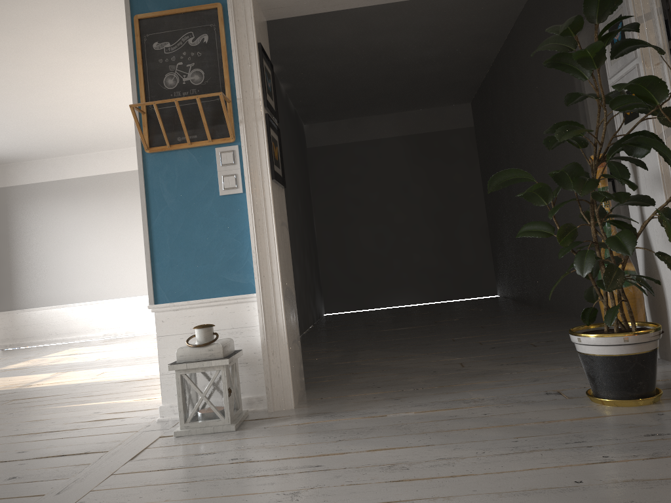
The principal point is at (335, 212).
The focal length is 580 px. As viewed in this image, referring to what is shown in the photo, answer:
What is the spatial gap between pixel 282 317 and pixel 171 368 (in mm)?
594

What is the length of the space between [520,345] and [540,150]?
2.34 meters

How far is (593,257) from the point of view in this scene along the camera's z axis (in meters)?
2.36

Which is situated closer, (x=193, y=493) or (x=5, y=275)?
(x=193, y=493)

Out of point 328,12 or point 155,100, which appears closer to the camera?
point 155,100

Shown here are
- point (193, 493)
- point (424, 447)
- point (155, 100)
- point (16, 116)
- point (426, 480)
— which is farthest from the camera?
point (16, 116)

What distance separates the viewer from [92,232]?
935 centimetres

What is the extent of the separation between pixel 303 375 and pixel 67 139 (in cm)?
673

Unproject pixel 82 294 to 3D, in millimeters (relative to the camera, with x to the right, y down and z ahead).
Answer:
(-4050, 1320, 9271)

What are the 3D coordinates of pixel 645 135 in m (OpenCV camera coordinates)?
(1.28, -0.31, 2.40)

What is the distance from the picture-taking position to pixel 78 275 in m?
9.31

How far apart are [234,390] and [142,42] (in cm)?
192

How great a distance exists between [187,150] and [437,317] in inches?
166

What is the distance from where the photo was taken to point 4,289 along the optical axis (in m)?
9.39

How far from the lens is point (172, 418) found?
9.72 feet

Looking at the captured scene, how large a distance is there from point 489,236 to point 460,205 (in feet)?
2.07

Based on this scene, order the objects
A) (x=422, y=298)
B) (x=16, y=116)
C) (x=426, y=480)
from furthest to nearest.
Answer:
(x=422, y=298), (x=16, y=116), (x=426, y=480)

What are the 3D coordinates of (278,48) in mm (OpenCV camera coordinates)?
(-587, -1691, 6009)

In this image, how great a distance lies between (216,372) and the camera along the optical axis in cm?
267

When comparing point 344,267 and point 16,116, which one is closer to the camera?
point 16,116

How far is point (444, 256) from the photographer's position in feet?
29.1

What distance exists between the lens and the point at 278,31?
5572mm

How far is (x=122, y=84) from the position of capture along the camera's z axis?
21.4 ft
